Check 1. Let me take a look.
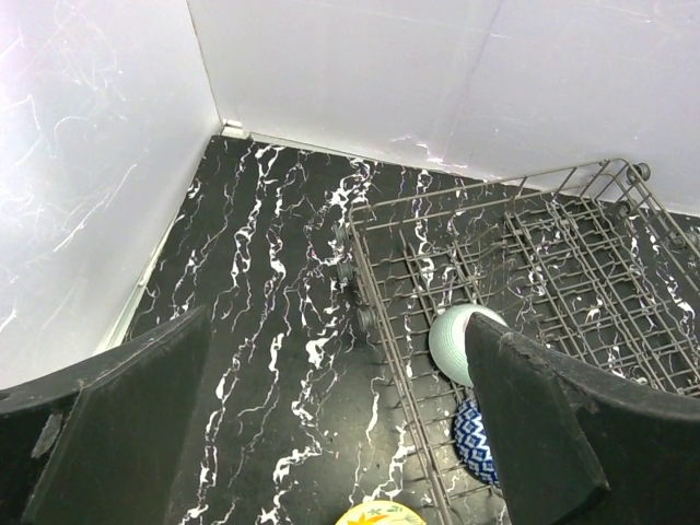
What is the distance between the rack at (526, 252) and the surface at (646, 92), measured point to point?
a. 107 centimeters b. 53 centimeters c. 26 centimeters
c. 26 centimeters
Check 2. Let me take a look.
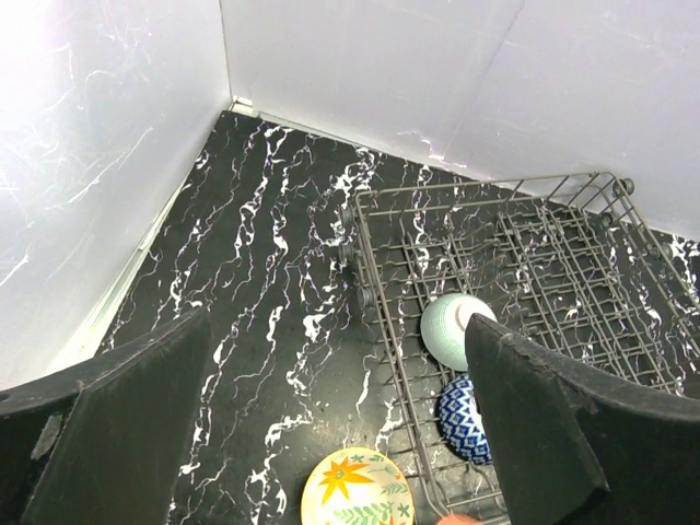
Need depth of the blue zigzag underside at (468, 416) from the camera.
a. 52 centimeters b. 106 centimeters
a. 52 centimeters
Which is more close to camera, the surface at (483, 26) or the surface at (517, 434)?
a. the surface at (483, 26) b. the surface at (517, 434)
b. the surface at (517, 434)
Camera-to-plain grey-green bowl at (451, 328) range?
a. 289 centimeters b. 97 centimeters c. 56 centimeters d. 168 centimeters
c. 56 centimeters
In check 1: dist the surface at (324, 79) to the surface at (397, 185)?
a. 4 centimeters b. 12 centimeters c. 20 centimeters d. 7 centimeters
c. 20 centimeters
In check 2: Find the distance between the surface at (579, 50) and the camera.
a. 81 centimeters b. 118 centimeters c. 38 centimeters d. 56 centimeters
d. 56 centimeters
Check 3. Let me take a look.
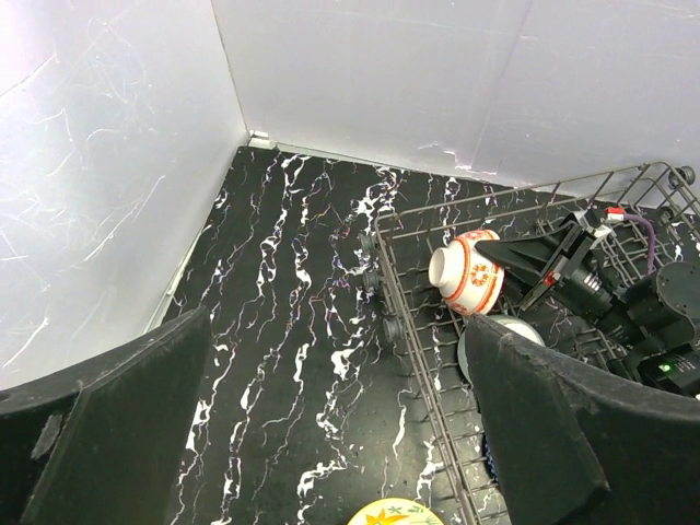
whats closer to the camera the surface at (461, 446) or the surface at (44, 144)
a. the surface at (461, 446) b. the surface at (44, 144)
b. the surface at (44, 144)
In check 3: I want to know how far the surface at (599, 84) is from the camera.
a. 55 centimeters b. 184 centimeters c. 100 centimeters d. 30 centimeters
a. 55 centimeters
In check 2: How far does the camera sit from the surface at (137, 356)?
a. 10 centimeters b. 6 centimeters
a. 10 centimeters
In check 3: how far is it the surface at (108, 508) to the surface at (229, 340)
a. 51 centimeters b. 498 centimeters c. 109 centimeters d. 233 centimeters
a. 51 centimeters
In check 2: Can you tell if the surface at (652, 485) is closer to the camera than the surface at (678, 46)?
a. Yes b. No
a. Yes
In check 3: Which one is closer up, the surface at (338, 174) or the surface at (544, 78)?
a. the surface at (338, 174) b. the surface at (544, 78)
b. the surface at (544, 78)
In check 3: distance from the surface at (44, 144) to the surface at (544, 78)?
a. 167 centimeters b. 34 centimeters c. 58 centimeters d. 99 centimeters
c. 58 centimeters
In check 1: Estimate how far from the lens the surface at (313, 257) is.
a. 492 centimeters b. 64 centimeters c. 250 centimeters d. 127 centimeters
b. 64 centimeters
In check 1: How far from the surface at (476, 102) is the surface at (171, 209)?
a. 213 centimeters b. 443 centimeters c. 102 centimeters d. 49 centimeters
d. 49 centimeters
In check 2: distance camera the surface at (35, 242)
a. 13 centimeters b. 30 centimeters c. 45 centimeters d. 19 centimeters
c. 45 centimeters
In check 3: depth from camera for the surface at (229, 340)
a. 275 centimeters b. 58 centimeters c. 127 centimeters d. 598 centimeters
b. 58 centimeters
